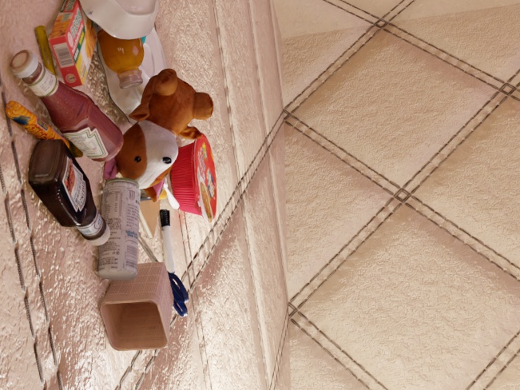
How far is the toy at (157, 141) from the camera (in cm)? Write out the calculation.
Edges: (189, 83), (124, 178)
Actual size across the line of sight ≈ 18.1 cm
Size in the image = √((189 - 124)² + (178 - 83)²) = 115 px
Focal length ≈ 730 px
Distance = focal length · actual size / size in the image = 730 · 18.1 / 115 = 114.9 cm
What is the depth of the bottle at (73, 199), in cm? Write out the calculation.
Edges: (36, 143), (101, 244)
Actual size across the line of sight ≈ 15.8 cm
Size in the image = √((101 - 36)² + (244 - 143)²) = 120 px
Distance = focal length · actual size / size in the image = 730 · 15.8 / 120 = 96.1 cm
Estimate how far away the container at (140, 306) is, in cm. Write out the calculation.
Edges: (140, 263), (140, 350)
Actual size across the line of sight ≈ 13.1 cm
Size in the image = 350 - 263 = 87 px
Distance = focal length · actual size / size in the image = 730 · 13.1 / 87 = 109.9 cm
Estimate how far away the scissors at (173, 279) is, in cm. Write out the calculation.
Edges: (141, 237), (182, 316)
Actual size across the line of sight ≈ 14.6 cm
Size in the image = √((182 - 141)² + (316 - 237)²) = 89 px
Distance = focal length · actual size / size in the image = 730 · 14.6 / 89 = 119.8 cm
